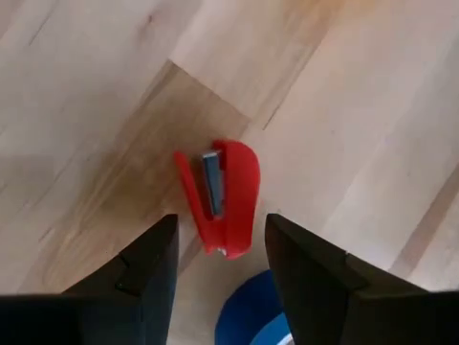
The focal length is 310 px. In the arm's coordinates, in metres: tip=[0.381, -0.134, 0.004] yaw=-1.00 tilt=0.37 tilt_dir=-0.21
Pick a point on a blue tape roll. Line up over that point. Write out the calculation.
Blue tape roll: at (253, 311)
Where the gripper would land: (225, 226)
Offset right in the image ~ 0.010 m
Offset up in the image ~ -0.030 m
Image right, in the arm's axes = (cos(yaw), sin(yaw)) = (cos(-1.00), sin(-1.00)) = (0.540, -0.841)
Image up, in the arm's axes = (-sin(yaw), cos(yaw)) = (0.841, 0.540)
Move = offset right * image right + offset up * image up = 0.010 * (0.540, -0.841) + (-0.030) * (0.841, 0.540) = (-0.020, -0.025) m
New position = tip + move = (0.381, -0.134) + (-0.020, -0.025) = (0.361, -0.159) m
Length of the move = sqrt((-0.020)**2 + (-0.025)**2) = 0.032 m
Lined up to begin with (within 0.02 m)? 0.032 >= 0.02, so no
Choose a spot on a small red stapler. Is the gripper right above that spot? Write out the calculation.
Small red stapler: at (222, 207)
Where the gripper would land: (225, 226)
Offset right in the image ~ -0.004 m
Offset up in the image ~ 0.009 m
Image right, in the arm's axes = (cos(yaw), sin(yaw)) = (cos(-1.00), sin(-1.00)) = (0.540, -0.841)
Image up, in the arm's axes = (-sin(yaw), cos(yaw)) = (0.841, 0.540)
Move = offset right * image right + offset up * image up = -0.004 * (0.540, -0.841) + 0.009 * (0.841, 0.540) = (0.005, 0.008) m
New position = tip + move = (0.381, -0.134) + (0.005, 0.008) = (0.386, -0.126) m
Length of the move = sqrt(0.005**2 + 0.008**2) = 0.009 m
Lined up (within 0.02 m)? 0.009 < 0.02, so yes
